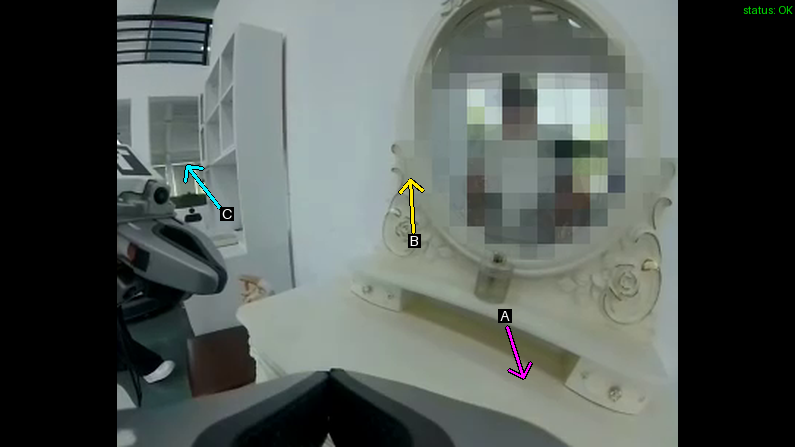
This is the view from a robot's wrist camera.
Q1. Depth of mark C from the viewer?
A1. 257 centimeters

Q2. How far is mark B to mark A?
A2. 52 centimeters

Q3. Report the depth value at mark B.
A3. 62 centimeters

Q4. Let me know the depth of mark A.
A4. 35 centimeters

